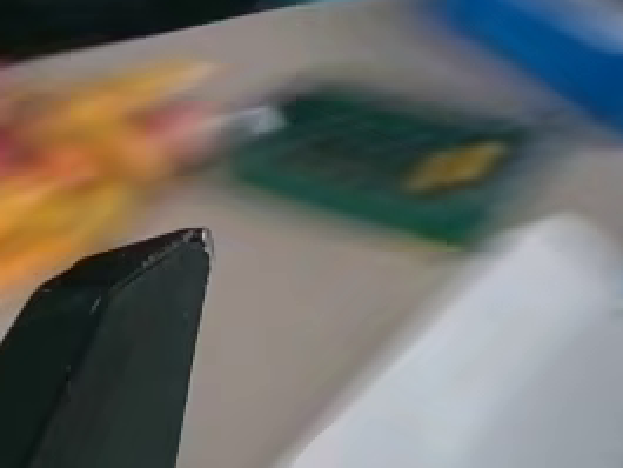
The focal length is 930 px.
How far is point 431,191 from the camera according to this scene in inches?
15.88

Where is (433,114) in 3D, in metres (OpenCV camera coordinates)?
(0.061, -0.060, 0.464)

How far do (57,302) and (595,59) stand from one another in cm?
44.1

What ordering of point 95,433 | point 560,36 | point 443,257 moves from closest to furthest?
1. point 95,433
2. point 443,257
3. point 560,36

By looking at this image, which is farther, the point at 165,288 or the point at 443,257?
the point at 443,257

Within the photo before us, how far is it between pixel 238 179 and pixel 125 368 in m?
0.360

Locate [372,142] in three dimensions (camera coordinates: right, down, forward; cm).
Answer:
(2.9, -4.3, 44.0)

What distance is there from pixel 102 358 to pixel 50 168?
1.090 feet

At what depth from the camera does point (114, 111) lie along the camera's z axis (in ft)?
1.429

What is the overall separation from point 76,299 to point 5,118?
0.352 meters

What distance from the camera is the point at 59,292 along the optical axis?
0.266 ft

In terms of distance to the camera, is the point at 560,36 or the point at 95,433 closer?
the point at 95,433

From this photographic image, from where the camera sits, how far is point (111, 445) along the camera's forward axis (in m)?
0.076

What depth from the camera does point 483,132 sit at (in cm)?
44.6

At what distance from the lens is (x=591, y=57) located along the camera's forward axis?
479 millimetres

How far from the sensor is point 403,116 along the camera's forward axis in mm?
462

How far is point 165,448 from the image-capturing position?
88mm

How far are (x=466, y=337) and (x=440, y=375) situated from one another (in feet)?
0.044

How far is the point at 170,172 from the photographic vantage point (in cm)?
42.6

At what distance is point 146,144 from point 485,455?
0.222 meters

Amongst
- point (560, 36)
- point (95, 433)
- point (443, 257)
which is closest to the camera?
point (95, 433)

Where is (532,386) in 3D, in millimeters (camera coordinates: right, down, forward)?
(65, 45, 270)
